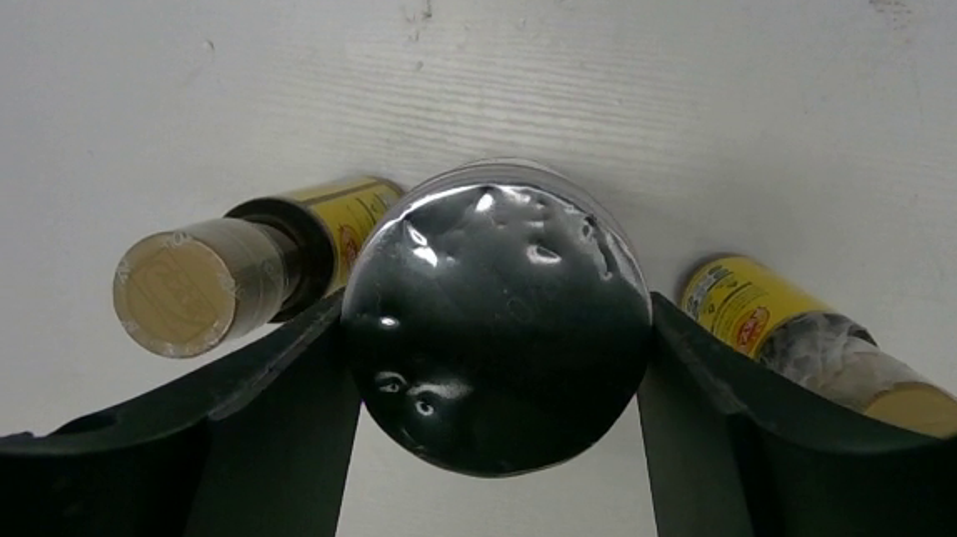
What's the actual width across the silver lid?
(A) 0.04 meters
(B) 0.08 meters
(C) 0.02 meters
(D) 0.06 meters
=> (D) 0.06 meters
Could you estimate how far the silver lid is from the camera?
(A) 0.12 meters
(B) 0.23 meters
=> (A) 0.12 meters
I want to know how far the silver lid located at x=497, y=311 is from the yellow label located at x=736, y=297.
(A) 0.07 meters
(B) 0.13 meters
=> (B) 0.13 meters
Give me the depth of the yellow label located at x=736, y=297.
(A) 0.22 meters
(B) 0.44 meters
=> (A) 0.22 meters
